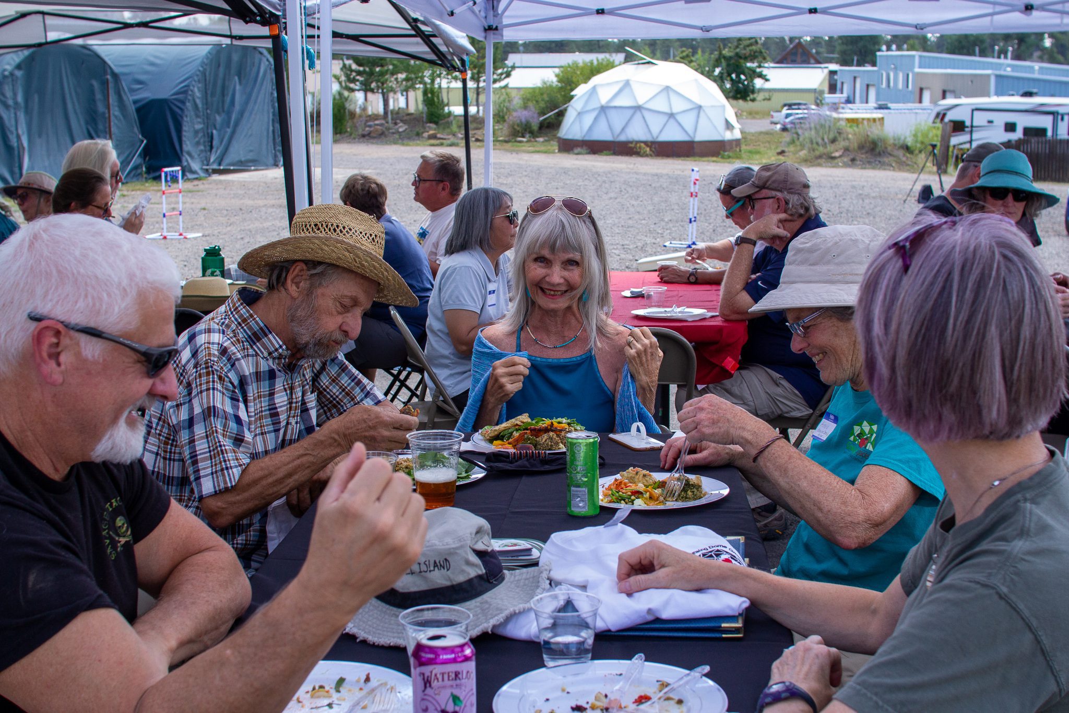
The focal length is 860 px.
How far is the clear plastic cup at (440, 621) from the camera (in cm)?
143.8
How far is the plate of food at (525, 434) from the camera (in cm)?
296.5
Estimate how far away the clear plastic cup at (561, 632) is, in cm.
152.1
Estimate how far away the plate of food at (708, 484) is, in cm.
244.9
